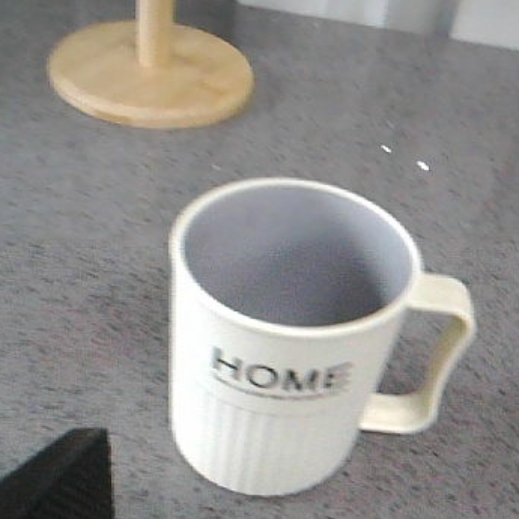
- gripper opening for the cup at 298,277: 106 millimeters
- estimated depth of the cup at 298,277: 304 millimeters
